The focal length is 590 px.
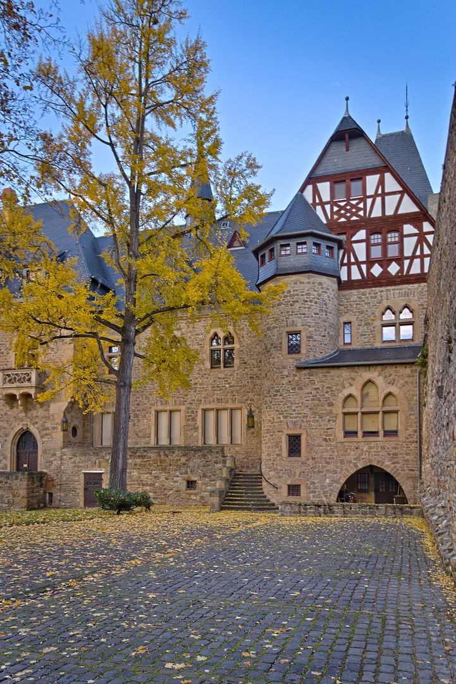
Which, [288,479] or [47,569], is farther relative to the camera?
[288,479]

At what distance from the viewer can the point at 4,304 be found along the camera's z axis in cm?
1314

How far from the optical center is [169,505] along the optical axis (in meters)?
18.5

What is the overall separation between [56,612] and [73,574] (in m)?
1.63

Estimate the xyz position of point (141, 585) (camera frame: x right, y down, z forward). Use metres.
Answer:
(-0.90, 2.52, 6.12)

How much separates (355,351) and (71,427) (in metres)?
10.9

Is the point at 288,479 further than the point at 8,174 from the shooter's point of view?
Yes

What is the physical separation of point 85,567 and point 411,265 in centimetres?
1522

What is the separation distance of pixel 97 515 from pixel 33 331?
4.39 m

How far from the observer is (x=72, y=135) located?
14000 mm

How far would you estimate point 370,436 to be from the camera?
17.1 metres

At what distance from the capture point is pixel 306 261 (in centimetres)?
1856

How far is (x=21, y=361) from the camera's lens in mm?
14031

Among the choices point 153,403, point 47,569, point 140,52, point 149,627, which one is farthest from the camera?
point 153,403

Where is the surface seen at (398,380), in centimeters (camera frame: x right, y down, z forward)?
(488, 110, 1695)

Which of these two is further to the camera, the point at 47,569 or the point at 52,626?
the point at 47,569

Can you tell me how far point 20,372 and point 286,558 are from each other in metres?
16.7

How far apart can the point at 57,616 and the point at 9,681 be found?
1347mm

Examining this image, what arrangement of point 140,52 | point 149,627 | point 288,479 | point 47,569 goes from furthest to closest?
point 288,479 → point 140,52 → point 47,569 → point 149,627

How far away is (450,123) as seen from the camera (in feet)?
25.1

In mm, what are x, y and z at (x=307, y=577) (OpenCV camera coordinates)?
(888, 2625, 6586)

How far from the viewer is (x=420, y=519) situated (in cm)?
1296

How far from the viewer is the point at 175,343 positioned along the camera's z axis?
1494cm
